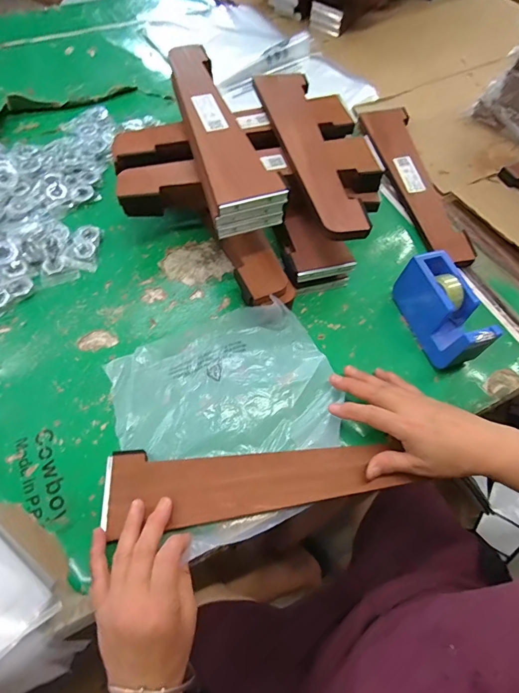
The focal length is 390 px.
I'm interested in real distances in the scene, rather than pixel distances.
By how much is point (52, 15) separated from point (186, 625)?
3.918 feet

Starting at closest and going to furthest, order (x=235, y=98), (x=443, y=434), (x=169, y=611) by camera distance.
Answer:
(x=169, y=611) → (x=443, y=434) → (x=235, y=98)

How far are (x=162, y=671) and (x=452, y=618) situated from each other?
22.5cm

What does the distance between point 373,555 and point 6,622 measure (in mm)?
506

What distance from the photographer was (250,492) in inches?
15.36

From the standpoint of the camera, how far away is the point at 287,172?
20.42 inches

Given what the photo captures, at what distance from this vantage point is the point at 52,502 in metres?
0.391

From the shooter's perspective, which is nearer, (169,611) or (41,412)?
(169,611)

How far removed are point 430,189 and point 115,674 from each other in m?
0.718

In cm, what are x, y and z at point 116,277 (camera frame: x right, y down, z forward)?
(-19.6, -9.5, 52.8)

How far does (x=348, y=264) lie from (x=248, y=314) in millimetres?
145

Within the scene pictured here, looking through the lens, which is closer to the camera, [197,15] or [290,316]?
[290,316]

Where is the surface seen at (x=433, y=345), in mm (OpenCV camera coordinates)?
(215, -2, 477)

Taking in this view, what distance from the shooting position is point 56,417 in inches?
17.02

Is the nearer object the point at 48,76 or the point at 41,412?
the point at 41,412

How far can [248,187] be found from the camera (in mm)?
429

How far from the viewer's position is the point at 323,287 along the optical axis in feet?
1.738

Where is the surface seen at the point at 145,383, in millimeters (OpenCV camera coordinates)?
(-133, 43, 449)

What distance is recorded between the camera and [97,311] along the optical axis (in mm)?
501

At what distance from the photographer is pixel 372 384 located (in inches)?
16.76

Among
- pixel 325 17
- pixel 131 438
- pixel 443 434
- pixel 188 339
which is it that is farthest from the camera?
pixel 325 17

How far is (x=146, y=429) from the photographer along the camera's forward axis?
16.72 inches

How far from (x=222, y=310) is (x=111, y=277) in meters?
0.161
